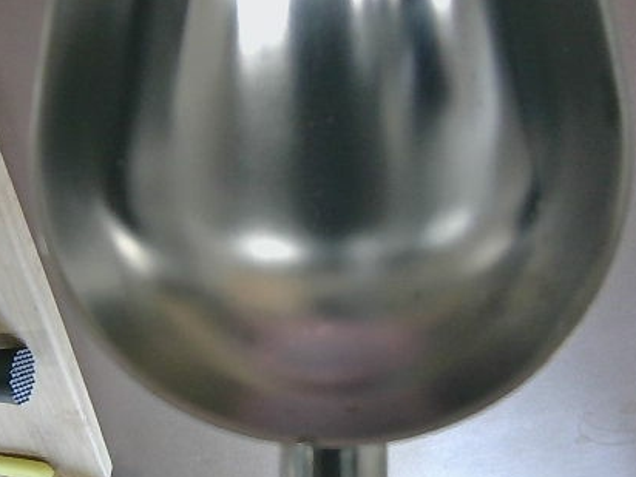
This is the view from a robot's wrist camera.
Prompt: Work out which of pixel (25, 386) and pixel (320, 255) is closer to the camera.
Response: pixel (320, 255)

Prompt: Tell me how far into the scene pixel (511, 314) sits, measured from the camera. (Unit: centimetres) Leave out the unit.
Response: 15.3

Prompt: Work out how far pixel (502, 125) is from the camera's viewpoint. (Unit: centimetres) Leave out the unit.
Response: 11.9

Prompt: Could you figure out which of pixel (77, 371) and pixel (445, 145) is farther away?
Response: pixel (77, 371)

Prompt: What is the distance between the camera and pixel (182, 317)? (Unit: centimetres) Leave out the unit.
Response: 10.0

